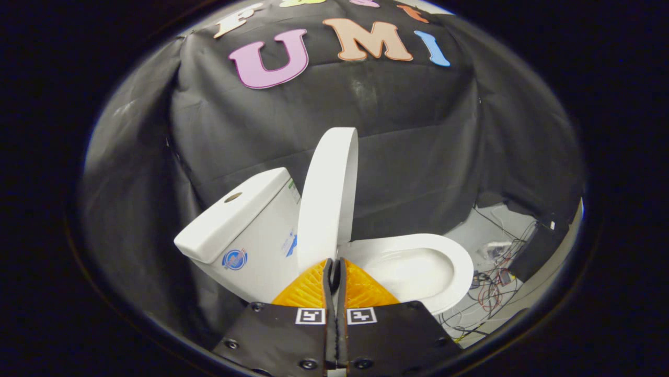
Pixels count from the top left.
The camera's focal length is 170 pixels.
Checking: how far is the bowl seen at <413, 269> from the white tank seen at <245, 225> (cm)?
49.6 centimetres
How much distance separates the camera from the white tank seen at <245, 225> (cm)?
27.7 centimetres
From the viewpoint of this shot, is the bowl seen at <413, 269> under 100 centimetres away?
yes
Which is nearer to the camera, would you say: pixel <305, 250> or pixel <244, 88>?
pixel <305, 250>
